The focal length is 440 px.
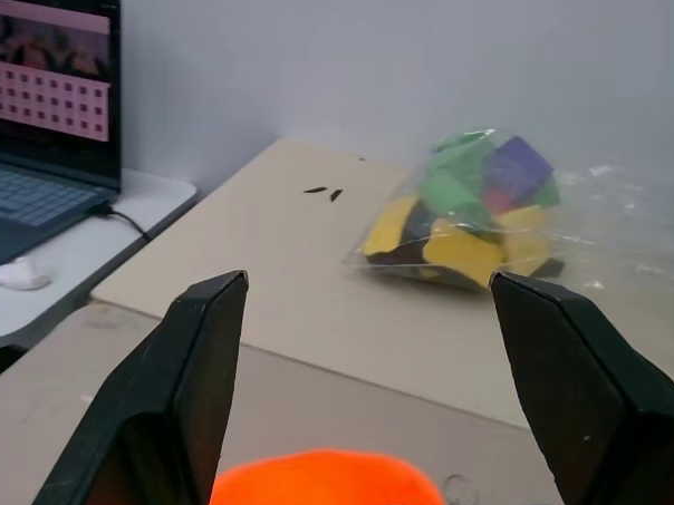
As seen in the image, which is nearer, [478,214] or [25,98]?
[478,214]

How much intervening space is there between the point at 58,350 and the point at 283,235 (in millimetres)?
202

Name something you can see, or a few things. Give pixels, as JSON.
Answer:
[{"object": "orange toy", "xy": [325, 487]}]

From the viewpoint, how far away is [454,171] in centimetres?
37.8

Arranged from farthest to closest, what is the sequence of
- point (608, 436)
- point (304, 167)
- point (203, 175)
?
point (203, 175)
point (304, 167)
point (608, 436)

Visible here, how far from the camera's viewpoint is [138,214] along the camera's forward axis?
0.545 m

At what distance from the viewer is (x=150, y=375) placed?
64mm

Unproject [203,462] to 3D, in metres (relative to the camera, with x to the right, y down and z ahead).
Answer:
(-0.022, 0.034, 0.070)

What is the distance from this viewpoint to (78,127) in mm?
556

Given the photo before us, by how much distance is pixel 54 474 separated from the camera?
0.179 ft

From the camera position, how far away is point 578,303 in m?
0.078

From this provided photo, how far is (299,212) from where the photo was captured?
0.440 m

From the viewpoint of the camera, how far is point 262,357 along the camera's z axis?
10.65 inches

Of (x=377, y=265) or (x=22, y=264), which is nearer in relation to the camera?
(x=377, y=265)

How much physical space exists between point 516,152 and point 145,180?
49.2cm

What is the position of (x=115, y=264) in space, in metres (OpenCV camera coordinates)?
(-0.235, 0.013, 0.465)

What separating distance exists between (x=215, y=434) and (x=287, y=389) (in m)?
0.181

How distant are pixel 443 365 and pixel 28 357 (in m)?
0.247
